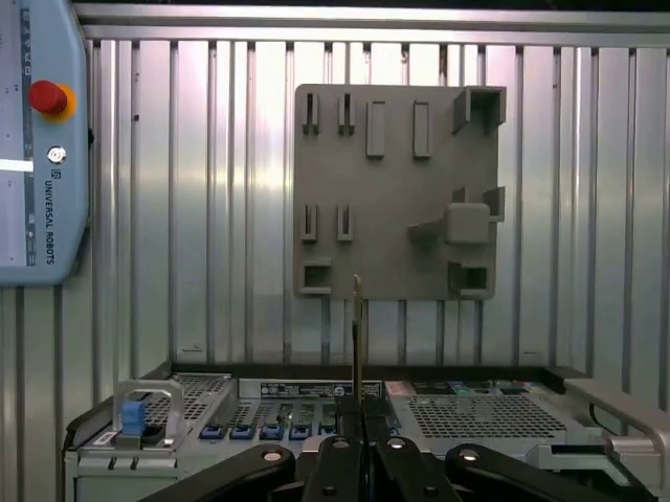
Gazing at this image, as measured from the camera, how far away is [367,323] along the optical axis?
430 mm

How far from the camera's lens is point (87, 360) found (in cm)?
42.7

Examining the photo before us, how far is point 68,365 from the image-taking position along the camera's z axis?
427 mm

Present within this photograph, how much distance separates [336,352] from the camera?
430 mm

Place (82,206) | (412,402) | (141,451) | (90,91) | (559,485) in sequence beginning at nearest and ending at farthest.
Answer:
1. (559,485)
2. (141,451)
3. (412,402)
4. (82,206)
5. (90,91)

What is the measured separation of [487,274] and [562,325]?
0.121 metres

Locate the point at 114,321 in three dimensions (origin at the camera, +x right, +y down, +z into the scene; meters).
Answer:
(-0.227, 0.067, 0.427)

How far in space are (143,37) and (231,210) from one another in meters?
0.201

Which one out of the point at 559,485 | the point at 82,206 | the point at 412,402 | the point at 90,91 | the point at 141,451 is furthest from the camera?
the point at 90,91

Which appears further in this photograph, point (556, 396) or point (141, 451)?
point (556, 396)

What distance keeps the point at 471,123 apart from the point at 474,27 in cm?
10.6

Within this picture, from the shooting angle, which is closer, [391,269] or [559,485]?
[559,485]

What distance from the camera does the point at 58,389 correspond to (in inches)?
16.79

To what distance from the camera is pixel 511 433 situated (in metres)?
0.294

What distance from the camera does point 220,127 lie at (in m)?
0.427

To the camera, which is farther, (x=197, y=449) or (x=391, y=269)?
(x=391, y=269)

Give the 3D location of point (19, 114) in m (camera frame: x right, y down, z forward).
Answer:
(-0.300, -0.137, 0.392)

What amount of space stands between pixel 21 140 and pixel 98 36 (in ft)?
0.436

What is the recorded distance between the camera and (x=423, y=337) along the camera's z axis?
430 millimetres

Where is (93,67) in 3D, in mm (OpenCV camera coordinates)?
(-249, -197, 426)

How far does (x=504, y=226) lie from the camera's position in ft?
1.411

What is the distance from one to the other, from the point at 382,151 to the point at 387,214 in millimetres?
63

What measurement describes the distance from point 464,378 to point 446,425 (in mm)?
114
